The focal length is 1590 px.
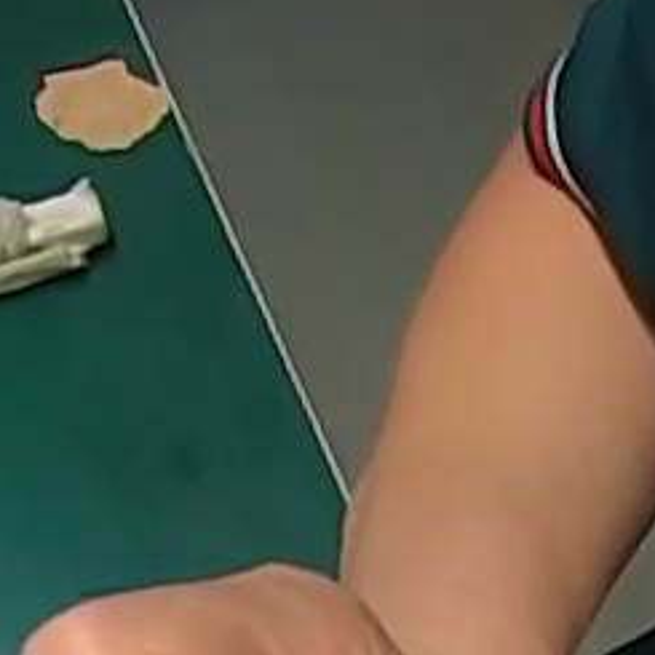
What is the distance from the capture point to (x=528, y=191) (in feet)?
1.231

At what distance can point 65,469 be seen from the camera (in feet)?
1.142

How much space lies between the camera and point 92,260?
37.1 centimetres

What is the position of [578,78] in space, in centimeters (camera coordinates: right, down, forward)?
(5.5, -5.3, 35.2)

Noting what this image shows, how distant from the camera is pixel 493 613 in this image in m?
0.266

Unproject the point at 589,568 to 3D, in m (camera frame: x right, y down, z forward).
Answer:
(0.050, 0.046, 0.301)

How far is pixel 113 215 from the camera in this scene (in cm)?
37.7

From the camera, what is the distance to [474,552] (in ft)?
0.906

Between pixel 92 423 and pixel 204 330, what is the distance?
35 mm

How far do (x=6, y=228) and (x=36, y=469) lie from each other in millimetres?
56

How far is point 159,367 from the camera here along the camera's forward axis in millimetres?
364

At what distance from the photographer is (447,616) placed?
262mm

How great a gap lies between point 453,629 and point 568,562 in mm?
43

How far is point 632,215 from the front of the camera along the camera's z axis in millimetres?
336

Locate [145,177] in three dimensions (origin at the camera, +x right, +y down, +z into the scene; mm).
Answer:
(-44, -35, 387)

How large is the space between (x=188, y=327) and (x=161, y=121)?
0.204ft
